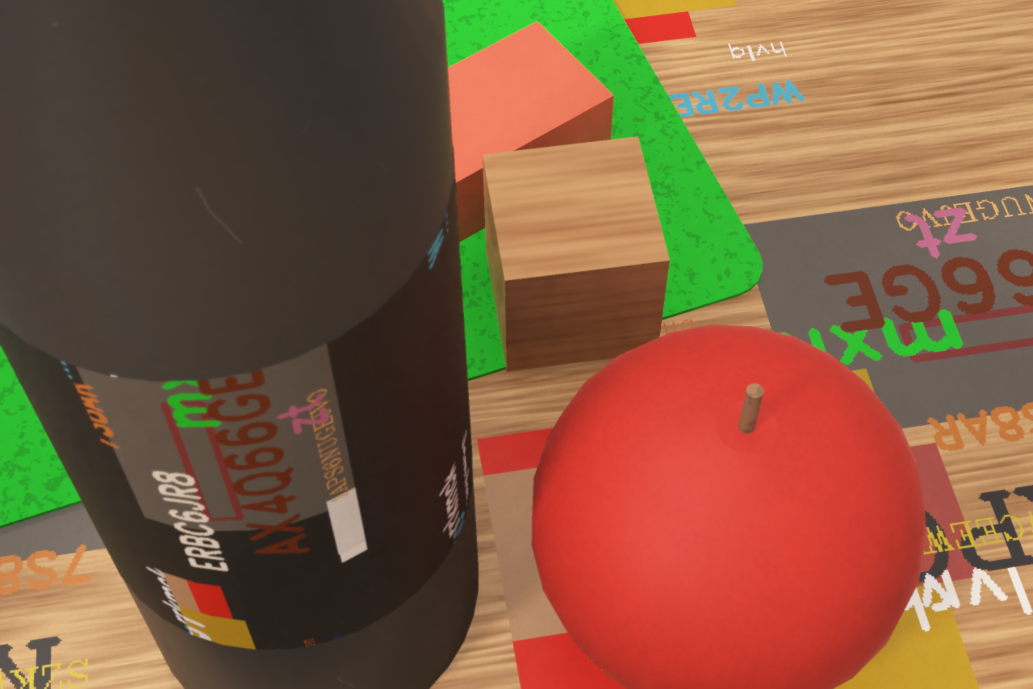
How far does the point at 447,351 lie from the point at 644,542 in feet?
0.16

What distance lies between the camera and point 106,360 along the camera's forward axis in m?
0.16

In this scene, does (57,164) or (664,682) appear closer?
(57,164)

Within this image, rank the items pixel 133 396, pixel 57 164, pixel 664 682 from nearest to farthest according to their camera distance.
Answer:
pixel 57 164
pixel 133 396
pixel 664 682

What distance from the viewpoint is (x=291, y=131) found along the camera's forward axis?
0.468 ft

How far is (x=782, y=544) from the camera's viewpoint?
0.22 meters

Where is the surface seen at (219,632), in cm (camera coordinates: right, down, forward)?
(-4.4, 4.3, 22.3)

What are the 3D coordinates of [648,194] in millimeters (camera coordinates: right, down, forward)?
(25, -29, 286)

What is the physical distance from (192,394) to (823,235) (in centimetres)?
18.6

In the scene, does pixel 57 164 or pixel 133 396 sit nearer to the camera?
pixel 57 164

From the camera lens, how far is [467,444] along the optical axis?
22.8 cm

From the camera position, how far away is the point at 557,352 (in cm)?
29.7

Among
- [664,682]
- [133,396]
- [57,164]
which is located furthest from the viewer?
[664,682]

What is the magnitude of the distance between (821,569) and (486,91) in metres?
0.14

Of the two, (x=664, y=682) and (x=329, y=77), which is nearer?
(x=329, y=77)

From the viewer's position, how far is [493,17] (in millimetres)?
356

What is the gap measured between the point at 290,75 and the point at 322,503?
70mm

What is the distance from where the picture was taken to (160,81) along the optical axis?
5.31 inches

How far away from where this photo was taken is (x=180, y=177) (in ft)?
0.46

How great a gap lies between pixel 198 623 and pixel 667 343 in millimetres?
85

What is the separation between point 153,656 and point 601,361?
0.10 m

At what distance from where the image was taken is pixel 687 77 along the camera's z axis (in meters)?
0.35

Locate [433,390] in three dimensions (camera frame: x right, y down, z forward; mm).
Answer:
(-11, 6, 196)
